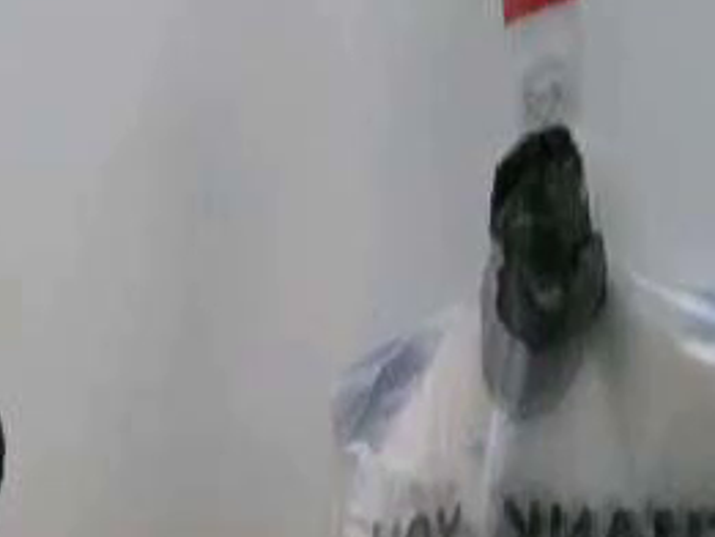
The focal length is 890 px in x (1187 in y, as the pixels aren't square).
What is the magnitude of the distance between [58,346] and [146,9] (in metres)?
0.240

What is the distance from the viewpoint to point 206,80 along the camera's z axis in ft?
2.371

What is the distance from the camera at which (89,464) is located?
0.765 meters

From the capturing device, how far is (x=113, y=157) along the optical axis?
0.780m

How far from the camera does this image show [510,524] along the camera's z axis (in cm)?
48.0

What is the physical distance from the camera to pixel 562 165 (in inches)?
20.80

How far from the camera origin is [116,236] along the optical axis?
2.531 feet

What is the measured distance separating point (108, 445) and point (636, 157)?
1.529 ft

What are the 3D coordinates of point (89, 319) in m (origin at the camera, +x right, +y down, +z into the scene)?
(-0.243, 0.034, 0.782)

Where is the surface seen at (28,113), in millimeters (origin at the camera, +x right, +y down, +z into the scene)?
(-323, -113, 860)

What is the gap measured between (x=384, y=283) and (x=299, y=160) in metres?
0.104

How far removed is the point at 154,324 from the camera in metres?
0.734

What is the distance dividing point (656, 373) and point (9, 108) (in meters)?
0.662

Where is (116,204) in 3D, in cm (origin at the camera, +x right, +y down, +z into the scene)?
(-21.4, -4.2, 77.5)

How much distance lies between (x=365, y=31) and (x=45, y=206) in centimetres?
36.8

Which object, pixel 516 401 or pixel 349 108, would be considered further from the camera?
pixel 349 108

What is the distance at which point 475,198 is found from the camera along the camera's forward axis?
576mm

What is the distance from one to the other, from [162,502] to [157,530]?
0.018m

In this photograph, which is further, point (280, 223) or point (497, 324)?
point (280, 223)

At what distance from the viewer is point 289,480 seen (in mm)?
638
